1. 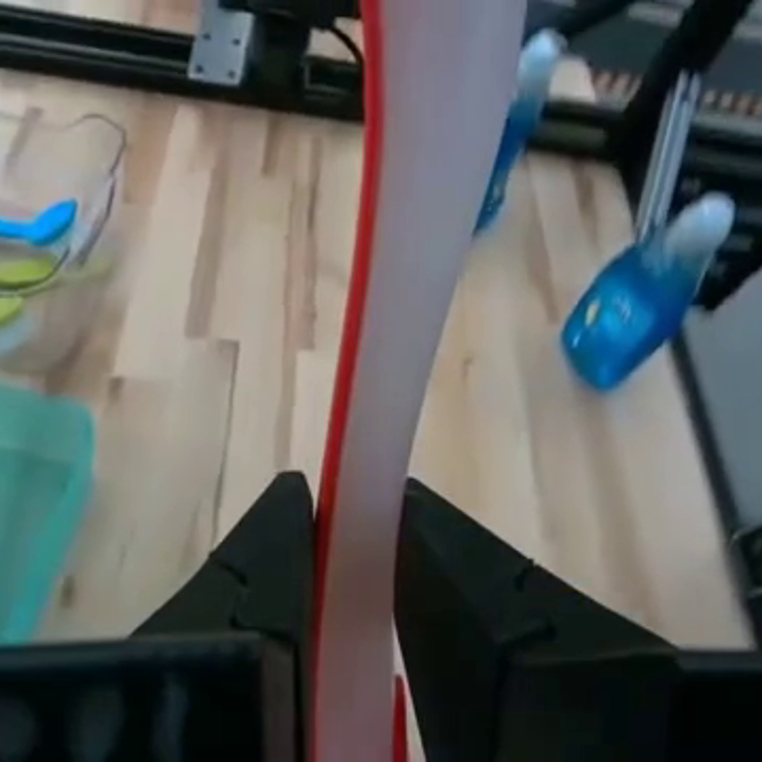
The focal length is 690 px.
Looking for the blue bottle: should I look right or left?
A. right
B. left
A
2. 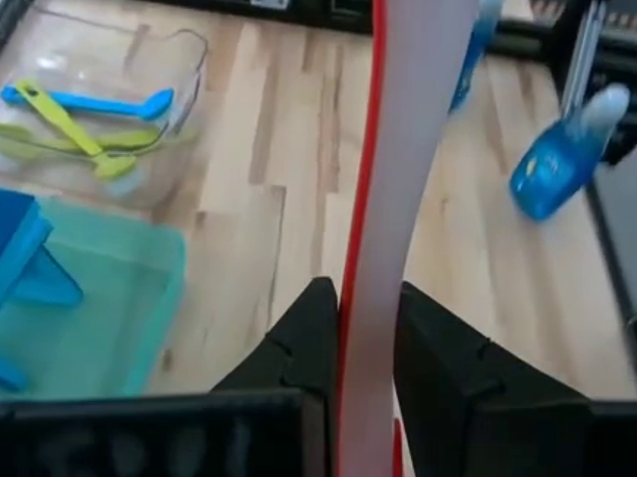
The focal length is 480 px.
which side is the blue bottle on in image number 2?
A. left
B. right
B
